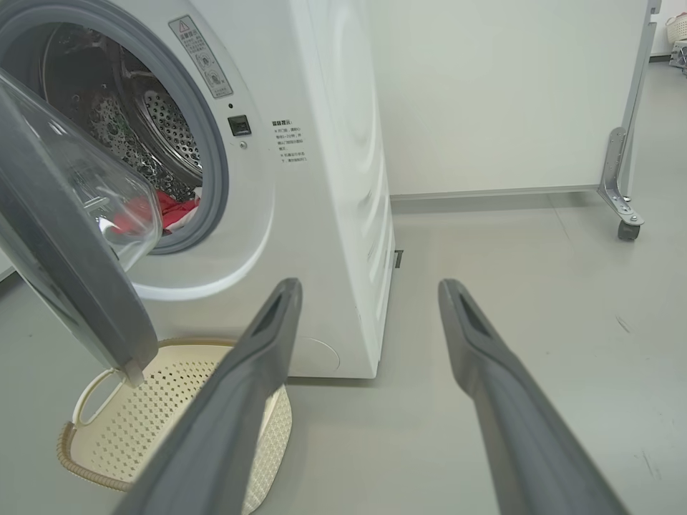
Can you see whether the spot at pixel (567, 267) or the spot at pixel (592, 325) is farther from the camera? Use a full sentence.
Of the spot at pixel (567, 267) and the spot at pixel (592, 325), the more distant from the viewpoint is the spot at pixel (567, 267).
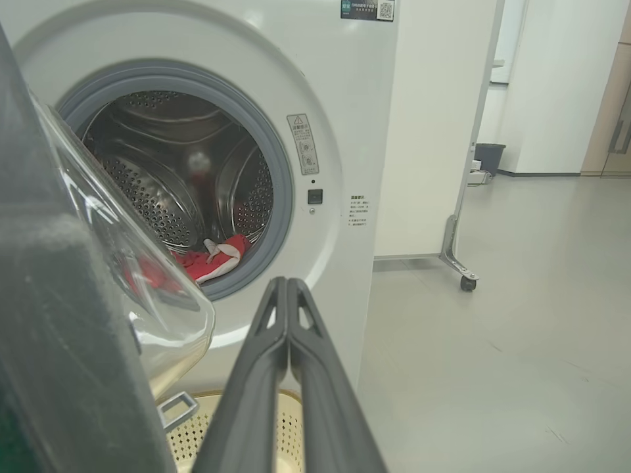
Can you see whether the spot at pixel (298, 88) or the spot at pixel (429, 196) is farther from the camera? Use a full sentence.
Of the spot at pixel (298, 88) and the spot at pixel (429, 196), the more distant from the viewpoint is the spot at pixel (429, 196).
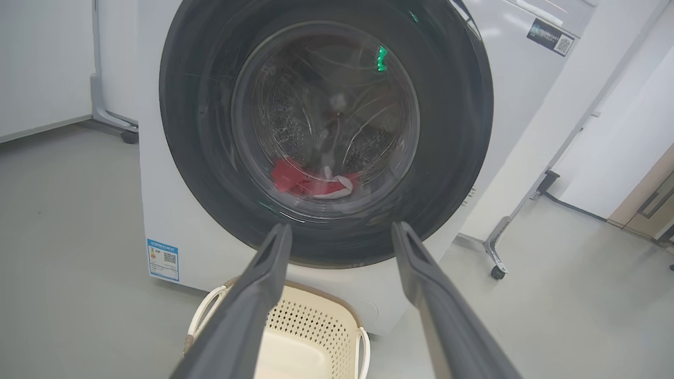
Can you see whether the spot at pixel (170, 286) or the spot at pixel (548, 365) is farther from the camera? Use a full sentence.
Of the spot at pixel (170, 286) and the spot at pixel (548, 365), the more distant from the viewpoint is the spot at pixel (548, 365).
